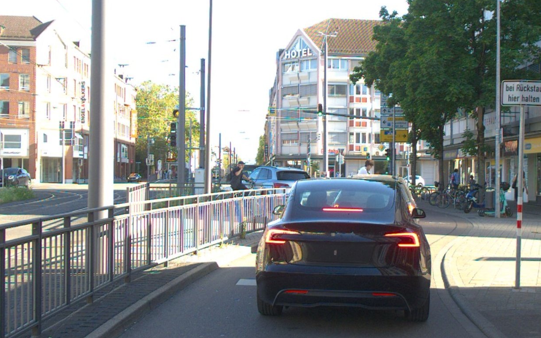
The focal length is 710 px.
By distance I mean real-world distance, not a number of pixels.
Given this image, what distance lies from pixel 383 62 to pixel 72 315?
104 feet

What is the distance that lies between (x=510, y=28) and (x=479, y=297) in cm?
2166

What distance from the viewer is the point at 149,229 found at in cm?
956

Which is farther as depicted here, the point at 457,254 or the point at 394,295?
the point at 457,254

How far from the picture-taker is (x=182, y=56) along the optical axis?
85.6 ft

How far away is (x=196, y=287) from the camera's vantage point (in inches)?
366

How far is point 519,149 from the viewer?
37886mm

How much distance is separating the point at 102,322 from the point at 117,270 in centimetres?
168

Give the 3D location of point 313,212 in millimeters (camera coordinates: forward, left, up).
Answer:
(6997, -428, -412)

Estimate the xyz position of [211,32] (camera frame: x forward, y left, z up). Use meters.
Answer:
(12.95, 1.07, 2.37)

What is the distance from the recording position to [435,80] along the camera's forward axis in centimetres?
2728

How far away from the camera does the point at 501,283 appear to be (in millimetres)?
9728

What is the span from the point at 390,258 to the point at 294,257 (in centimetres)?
94

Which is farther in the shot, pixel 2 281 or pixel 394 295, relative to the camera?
pixel 394 295

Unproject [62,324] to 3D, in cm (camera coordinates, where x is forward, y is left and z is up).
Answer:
(651, 188, -134)

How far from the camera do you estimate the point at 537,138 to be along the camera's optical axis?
30829 mm

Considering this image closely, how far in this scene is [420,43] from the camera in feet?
101

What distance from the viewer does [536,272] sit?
425 inches

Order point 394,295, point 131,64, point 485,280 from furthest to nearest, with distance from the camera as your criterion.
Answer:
point 131,64, point 485,280, point 394,295

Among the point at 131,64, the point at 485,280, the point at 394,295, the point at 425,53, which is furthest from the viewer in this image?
the point at 425,53

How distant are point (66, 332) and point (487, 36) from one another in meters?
24.1

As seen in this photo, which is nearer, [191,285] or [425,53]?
[191,285]

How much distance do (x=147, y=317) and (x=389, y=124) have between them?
42.8 meters
